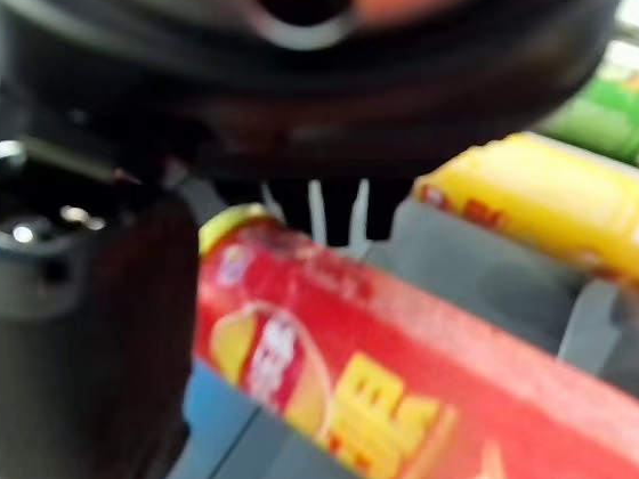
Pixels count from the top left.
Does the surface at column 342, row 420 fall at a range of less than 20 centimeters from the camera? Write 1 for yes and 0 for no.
1
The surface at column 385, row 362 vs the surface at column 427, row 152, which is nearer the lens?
surface at column 427, row 152
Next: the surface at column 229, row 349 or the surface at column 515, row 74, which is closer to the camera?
surface at column 515, row 74
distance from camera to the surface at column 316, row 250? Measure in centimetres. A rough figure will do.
13
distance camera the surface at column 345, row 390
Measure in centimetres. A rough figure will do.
11
